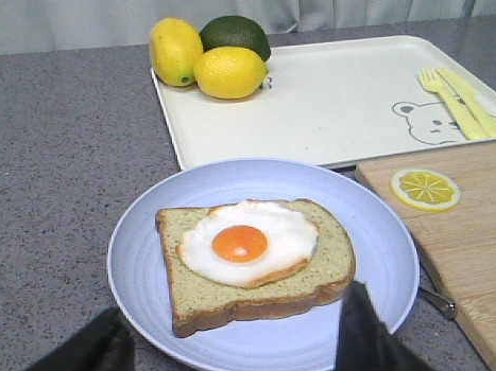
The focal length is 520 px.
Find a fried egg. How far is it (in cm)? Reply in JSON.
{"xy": [252, 243], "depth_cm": 37.9}
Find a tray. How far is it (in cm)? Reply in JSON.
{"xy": [342, 103], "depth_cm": 60.5}
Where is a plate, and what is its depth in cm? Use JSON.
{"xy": [292, 349], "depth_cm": 35.1}
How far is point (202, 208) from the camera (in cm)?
42.6
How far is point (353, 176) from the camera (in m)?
0.499
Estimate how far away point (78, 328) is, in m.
0.368
